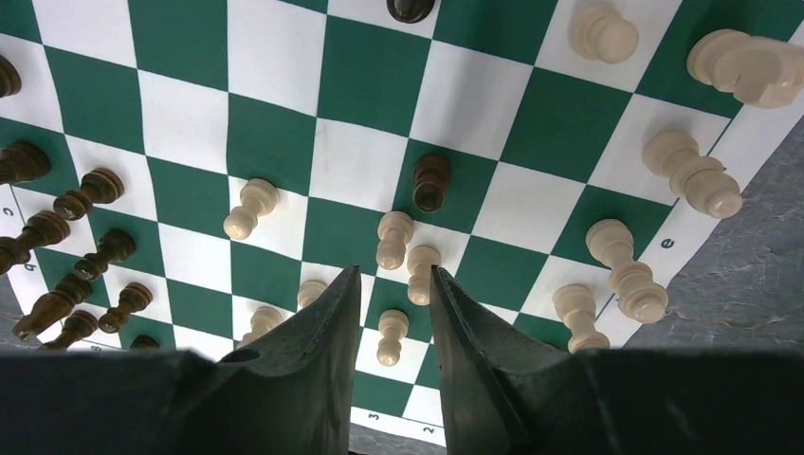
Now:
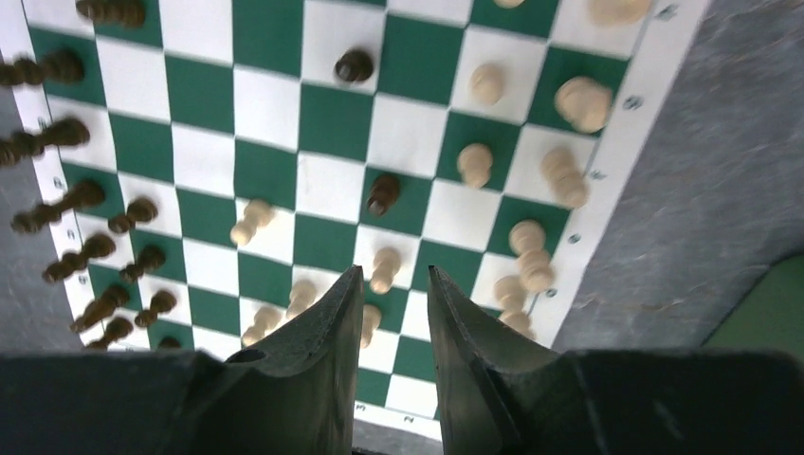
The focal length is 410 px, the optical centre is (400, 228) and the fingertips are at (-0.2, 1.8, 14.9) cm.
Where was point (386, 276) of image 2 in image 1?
[424, 280]
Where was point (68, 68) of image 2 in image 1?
out of view
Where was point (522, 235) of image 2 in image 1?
[602, 237]
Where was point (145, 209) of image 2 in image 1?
[106, 183]
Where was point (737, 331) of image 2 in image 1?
out of view
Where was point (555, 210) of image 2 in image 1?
[650, 208]
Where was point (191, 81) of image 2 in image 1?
[165, 10]
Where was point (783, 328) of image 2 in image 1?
out of view
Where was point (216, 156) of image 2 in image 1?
[202, 119]
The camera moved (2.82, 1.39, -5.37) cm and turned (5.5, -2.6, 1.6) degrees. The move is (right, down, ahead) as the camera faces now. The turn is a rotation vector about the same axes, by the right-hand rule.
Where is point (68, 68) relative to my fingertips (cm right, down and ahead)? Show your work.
Same point in image 1: out of view, so can't triangulate
Depth by eye ~ 20.8 cm
Right of the camera ~ -17.1 cm
Down from the camera ~ -8.2 cm
Offset = (right, down, depth) - fingertips = (-17.1, -8.2, 20.8) - (-0.2, 1.8, 14.9) = (-16.9, -10.0, 5.9) cm
If I closed now, would that point be between the fingertips? no
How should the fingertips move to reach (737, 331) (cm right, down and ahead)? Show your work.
Same point in image 1: out of view, so can't triangulate
Depth by eye ~ 21.8 cm
Right of the camera ~ 18.2 cm
Down from the camera ~ 5.5 cm
Offset = (right, down, depth) - fingertips = (18.2, 5.5, 21.8) - (-0.2, 1.8, 14.9) = (18.4, 3.7, 6.9) cm
If I closed now, would that point be between the fingertips? no
